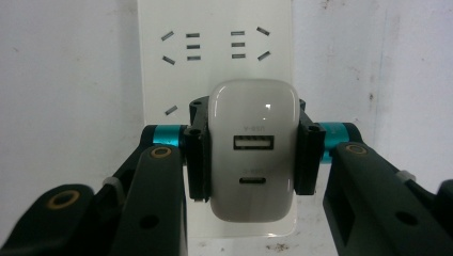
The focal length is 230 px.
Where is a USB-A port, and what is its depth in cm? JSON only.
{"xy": [247, 142], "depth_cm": 8.9}
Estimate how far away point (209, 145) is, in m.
0.091
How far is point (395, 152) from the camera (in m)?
0.161
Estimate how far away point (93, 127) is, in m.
0.163
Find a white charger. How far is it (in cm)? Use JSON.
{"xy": [253, 109], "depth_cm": 8.7}
